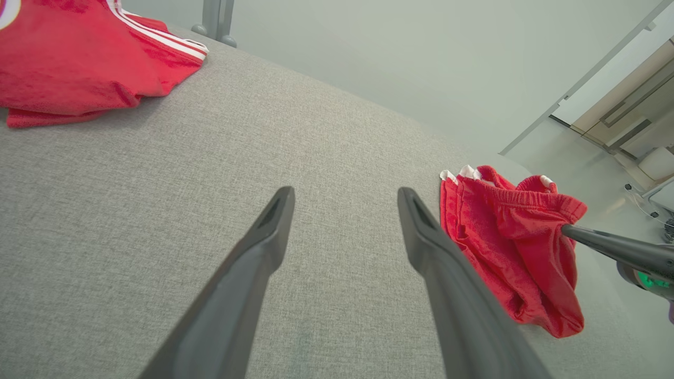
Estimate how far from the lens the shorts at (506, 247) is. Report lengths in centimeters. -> Approximately 26.9 cm.
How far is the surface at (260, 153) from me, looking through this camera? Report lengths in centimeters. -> 24.4 cm, roughly.
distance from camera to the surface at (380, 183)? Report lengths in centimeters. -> It's about 28.8 cm away.
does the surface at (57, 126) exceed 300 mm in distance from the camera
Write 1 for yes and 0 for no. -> 0
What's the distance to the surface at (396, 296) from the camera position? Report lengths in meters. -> It's roughly 0.214 m from the lens.
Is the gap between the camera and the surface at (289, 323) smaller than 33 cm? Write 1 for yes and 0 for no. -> 1
